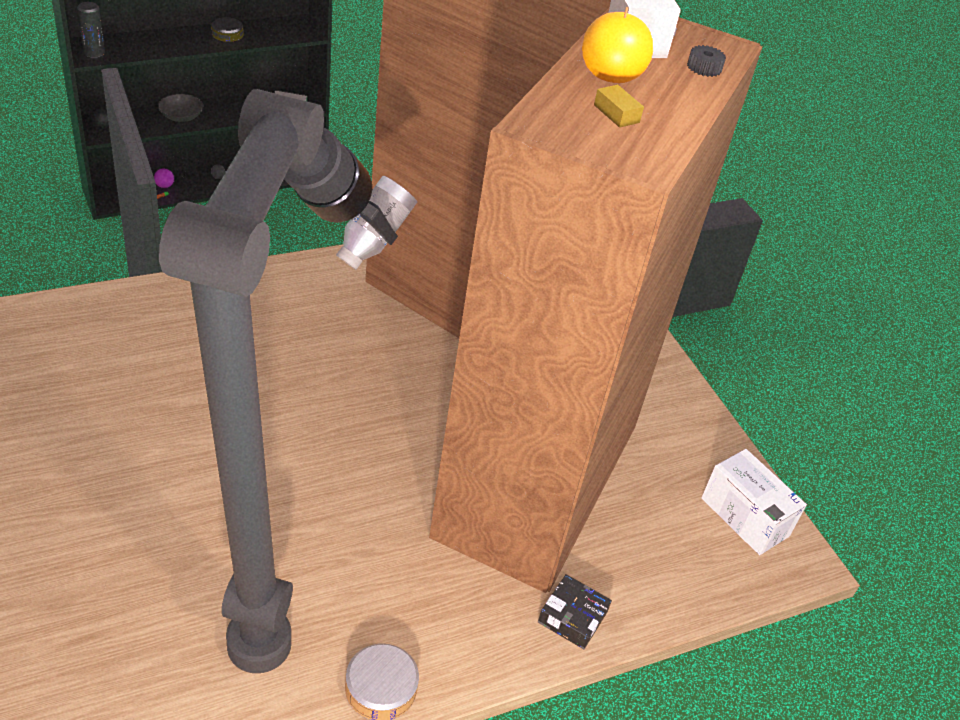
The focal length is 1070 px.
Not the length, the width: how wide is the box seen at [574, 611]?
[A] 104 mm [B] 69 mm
[B] 69 mm

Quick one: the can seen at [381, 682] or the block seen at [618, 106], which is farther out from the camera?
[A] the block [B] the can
[B] the can

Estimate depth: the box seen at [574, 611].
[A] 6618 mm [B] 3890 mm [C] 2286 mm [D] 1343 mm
[D] 1343 mm

